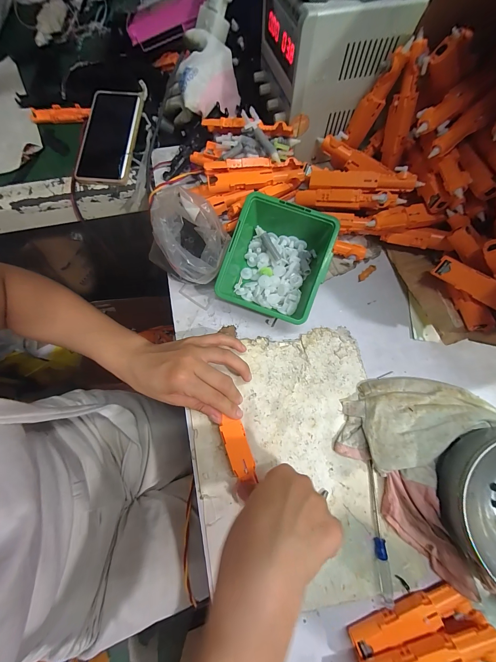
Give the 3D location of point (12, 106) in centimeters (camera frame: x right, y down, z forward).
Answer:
(-40.6, -38.7, 44.8)

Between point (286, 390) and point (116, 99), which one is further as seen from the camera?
point (116, 99)

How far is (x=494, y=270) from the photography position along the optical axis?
0.263m

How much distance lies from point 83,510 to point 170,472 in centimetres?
12.0

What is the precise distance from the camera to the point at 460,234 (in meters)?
0.280

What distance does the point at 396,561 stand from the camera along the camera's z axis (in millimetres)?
263

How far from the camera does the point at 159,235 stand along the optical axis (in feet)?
0.960

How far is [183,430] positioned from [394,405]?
12.60 inches

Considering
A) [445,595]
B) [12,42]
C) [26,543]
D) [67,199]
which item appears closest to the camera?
[26,543]

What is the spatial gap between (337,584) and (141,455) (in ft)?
0.940

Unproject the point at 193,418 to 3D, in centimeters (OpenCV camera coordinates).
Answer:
(-6.2, 10.0, 29.7)

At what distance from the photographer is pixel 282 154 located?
0.327 m

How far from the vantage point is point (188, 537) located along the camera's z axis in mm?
336

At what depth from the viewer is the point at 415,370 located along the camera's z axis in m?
0.313

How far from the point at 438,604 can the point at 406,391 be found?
0.193 meters

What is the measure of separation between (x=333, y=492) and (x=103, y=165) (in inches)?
25.46

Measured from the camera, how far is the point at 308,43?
0.249m

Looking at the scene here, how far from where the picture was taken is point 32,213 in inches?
15.69

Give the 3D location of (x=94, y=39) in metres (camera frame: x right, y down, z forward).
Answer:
(-0.286, -0.542, 0.484)

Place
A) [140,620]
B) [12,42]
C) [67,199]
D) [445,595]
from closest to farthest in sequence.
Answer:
[445,595] < [140,620] < [67,199] < [12,42]

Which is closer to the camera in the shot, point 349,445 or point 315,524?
point 315,524

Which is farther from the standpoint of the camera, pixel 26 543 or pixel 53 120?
pixel 53 120

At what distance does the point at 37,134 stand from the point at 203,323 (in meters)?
0.446
